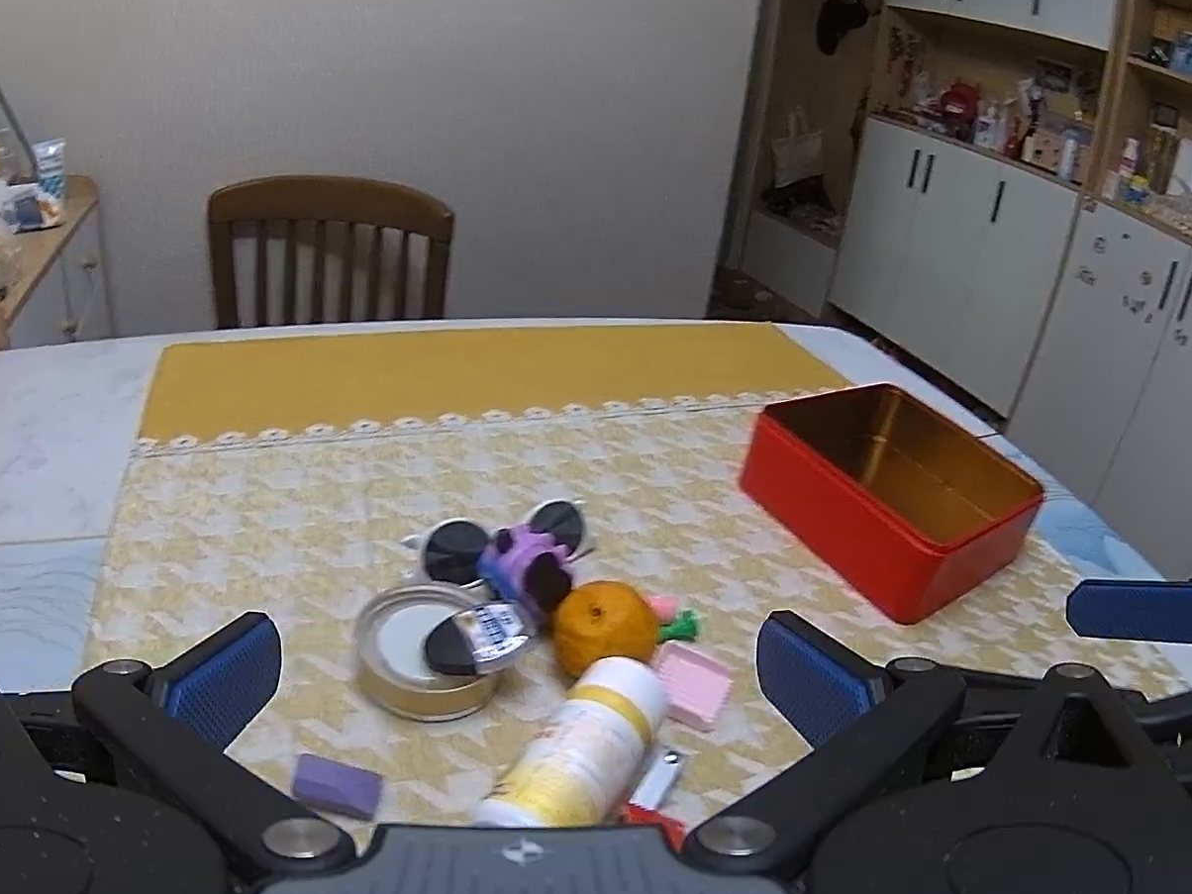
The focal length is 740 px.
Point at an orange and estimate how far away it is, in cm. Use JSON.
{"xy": [602, 620], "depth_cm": 35.2}
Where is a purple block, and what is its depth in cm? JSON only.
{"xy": [327, 785], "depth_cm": 28.7}
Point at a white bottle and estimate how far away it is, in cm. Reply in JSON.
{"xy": [574, 771], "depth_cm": 27.7}
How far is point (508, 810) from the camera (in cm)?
25.9
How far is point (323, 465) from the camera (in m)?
0.521
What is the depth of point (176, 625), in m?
0.374
